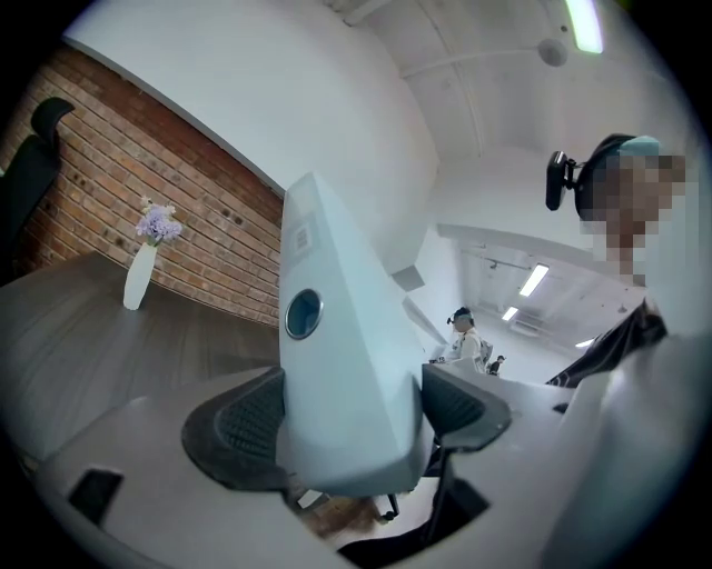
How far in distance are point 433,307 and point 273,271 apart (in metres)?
2.444

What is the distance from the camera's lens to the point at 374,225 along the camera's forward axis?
47.07 inches

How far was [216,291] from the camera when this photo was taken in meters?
0.710

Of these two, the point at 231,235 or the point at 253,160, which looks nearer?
the point at 253,160

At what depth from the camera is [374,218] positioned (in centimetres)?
118.1

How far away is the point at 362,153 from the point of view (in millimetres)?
949

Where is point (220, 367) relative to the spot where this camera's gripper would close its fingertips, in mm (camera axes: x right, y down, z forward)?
(-431, 206, 297)

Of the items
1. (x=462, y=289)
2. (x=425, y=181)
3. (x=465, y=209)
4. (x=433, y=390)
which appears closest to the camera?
(x=433, y=390)

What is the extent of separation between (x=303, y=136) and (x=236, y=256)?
0.707 metres

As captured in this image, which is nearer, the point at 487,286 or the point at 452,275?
the point at 452,275

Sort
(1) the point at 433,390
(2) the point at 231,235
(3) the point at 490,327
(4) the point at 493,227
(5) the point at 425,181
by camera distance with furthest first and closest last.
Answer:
(3) the point at 490,327, (5) the point at 425,181, (4) the point at 493,227, (2) the point at 231,235, (1) the point at 433,390

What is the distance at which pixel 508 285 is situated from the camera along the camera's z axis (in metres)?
3.131

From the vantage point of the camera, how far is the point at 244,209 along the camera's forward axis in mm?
711

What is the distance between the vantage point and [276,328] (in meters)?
0.999

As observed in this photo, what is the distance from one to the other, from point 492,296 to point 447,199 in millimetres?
4003

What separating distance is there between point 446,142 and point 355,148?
1414 mm

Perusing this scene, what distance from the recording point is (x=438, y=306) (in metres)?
2.813

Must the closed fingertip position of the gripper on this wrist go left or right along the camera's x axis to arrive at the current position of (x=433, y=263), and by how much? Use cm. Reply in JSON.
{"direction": "right", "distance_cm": 76.2}

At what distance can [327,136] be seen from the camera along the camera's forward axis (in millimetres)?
754

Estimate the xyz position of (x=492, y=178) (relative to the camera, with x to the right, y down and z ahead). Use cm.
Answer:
(137.7, -108.1, 125.4)

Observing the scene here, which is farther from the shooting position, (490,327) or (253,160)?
(490,327)

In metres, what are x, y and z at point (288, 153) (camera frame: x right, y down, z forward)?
(-0.327, -0.632, 0.656)

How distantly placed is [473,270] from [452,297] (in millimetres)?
875

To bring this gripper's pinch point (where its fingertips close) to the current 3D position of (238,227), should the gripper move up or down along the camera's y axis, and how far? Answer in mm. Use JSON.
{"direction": "up", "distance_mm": 342}

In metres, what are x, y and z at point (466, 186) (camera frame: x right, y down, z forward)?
(1.133, -1.016, 1.399)

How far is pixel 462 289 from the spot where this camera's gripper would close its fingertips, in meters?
4.880

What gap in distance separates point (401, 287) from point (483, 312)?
17.995 feet
